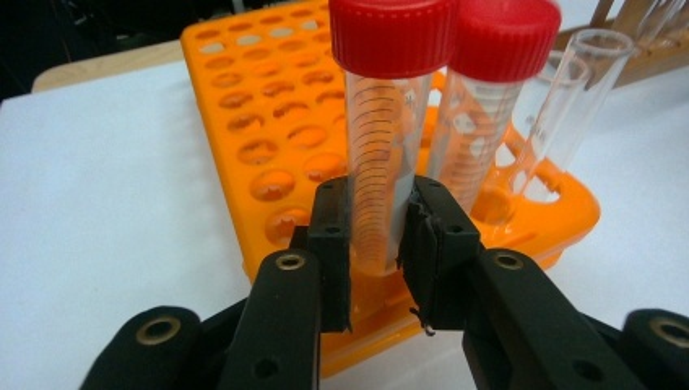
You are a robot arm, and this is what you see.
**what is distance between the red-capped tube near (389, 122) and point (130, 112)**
Estimated: 26.7 centimeters.

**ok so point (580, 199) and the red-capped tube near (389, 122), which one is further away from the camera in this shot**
Point (580, 199), it's more distant.

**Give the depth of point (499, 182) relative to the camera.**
That's 13.2 centimeters.

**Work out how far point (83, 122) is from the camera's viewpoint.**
25.8 centimeters from the camera.

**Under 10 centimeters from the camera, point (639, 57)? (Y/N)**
N.

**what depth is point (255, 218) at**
I'd estimate 12.9 centimeters.

